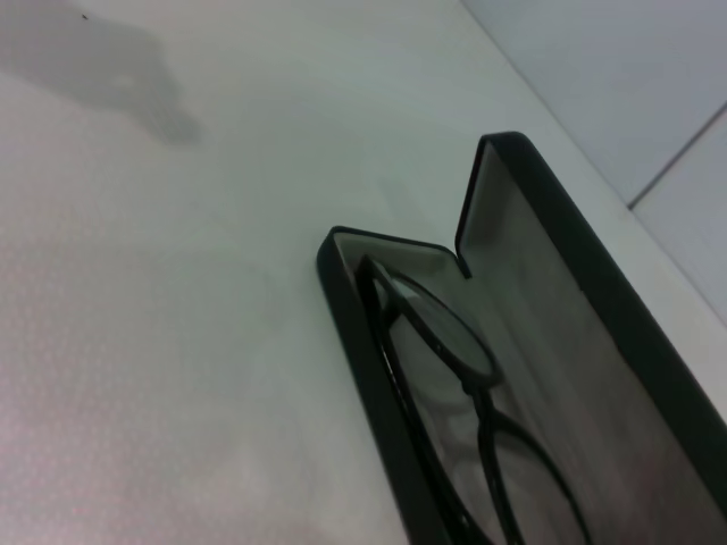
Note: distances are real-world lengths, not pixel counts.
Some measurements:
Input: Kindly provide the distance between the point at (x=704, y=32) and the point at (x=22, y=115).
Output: 15.9in
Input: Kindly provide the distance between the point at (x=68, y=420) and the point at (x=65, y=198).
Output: 3.5in
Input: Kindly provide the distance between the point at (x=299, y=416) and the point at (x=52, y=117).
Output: 5.8in
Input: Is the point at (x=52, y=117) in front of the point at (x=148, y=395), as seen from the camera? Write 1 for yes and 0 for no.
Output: 0
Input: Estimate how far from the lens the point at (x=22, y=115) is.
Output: 10.0in
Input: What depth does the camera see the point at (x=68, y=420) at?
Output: 7.3in
